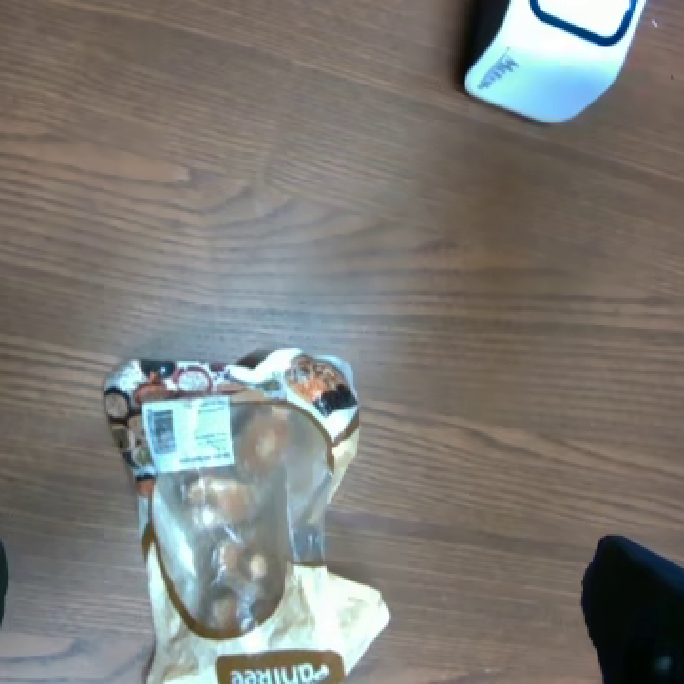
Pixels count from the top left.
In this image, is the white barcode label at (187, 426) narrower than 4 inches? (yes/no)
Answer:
yes
